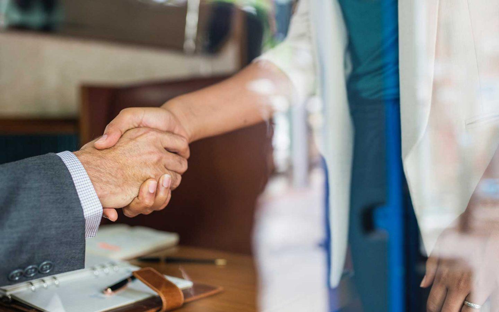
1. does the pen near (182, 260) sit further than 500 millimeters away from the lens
yes
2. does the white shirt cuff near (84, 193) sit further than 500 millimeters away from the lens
yes
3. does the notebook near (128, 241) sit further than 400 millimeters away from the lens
yes
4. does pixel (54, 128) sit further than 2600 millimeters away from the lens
no
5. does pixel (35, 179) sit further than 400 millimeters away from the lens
yes
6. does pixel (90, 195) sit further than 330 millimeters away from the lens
yes
